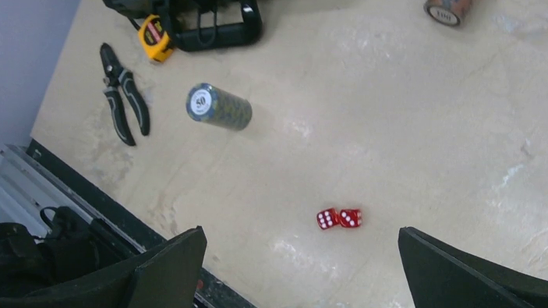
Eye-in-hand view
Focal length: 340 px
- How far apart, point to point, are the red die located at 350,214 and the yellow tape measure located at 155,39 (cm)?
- Roughly 34.3 centimetres.
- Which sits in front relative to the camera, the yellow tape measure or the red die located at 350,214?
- The red die.
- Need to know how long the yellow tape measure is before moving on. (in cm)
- Roughly 6.0 centimetres.
